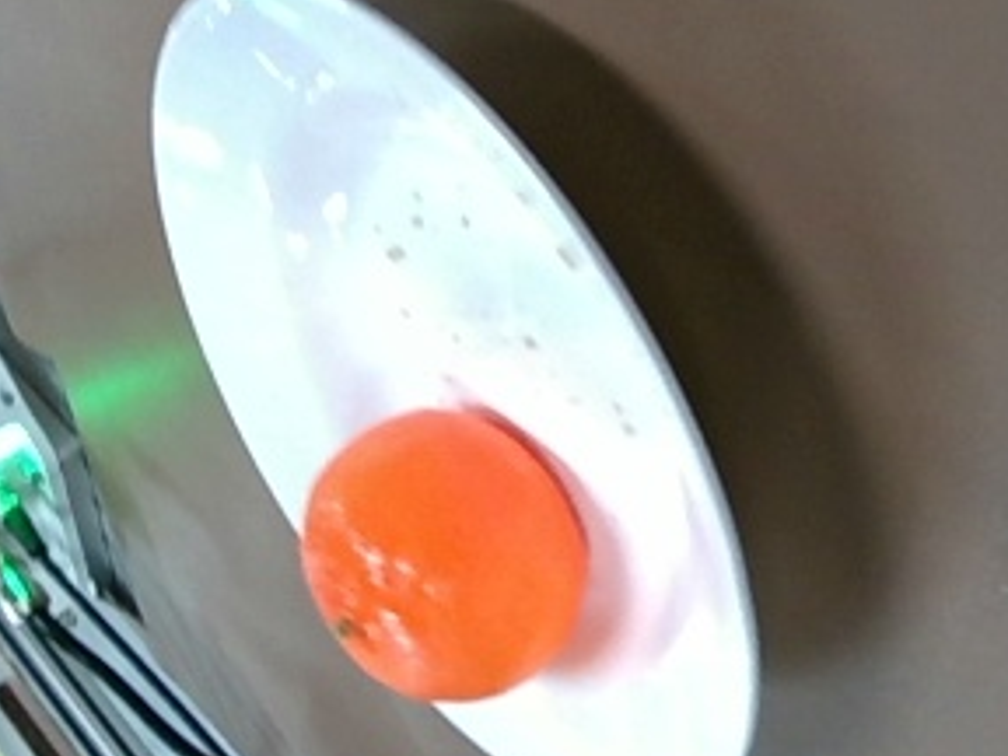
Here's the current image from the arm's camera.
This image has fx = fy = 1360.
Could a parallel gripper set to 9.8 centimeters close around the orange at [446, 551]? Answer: yes
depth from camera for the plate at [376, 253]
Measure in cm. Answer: About 34.6 centimeters.
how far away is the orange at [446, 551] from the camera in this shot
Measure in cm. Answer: I'd say 30.8 centimeters.
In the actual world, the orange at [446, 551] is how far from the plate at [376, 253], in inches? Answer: Approximately 3.2 inches.
